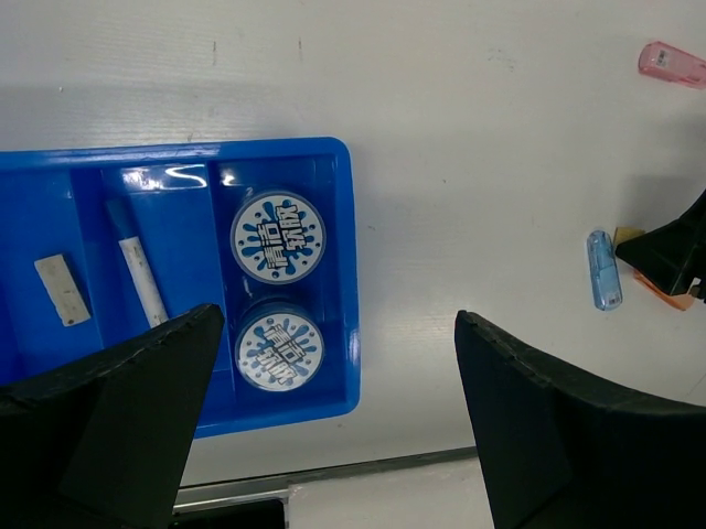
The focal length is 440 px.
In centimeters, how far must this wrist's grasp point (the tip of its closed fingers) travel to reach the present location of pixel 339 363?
18.9

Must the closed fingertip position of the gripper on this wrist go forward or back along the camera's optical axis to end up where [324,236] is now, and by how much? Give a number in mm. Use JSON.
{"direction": "forward", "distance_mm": 147}

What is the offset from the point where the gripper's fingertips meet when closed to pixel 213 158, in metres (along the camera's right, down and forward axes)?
(-0.078, -0.083, 0.112)

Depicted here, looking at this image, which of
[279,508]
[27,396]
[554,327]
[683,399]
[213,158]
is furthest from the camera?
[683,399]

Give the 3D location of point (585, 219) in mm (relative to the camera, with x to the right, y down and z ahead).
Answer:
(231, -48, 427)

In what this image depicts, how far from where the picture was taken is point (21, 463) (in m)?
0.062

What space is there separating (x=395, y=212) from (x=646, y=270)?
0.242 meters

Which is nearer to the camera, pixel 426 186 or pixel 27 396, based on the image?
pixel 27 396

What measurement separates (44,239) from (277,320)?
18.8 cm

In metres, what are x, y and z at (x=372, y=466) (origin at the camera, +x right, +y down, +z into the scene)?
(0.020, 0.203, 0.441)

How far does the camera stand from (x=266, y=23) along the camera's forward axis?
325 mm

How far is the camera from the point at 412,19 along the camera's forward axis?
34.7cm

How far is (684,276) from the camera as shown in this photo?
0.367 meters

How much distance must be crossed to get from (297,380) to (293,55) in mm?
249

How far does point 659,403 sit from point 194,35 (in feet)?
1.167

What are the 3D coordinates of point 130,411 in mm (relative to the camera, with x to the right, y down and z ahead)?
(-47, 31, 92)

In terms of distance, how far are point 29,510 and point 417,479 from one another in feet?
1.448

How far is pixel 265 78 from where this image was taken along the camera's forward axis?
334 mm

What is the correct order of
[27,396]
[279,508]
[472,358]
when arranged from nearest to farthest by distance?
[27,396], [472,358], [279,508]

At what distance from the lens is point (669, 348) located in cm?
49.4

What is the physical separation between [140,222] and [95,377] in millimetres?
281

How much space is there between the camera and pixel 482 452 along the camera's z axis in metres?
0.117

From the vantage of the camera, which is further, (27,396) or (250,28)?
(250,28)

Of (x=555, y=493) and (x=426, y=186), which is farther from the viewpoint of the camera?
(x=426, y=186)

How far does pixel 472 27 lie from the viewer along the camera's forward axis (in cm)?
35.9

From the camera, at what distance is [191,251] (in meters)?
0.347

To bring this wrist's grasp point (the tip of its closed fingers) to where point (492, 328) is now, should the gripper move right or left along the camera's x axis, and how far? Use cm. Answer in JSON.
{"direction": "right", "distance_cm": 4.5}
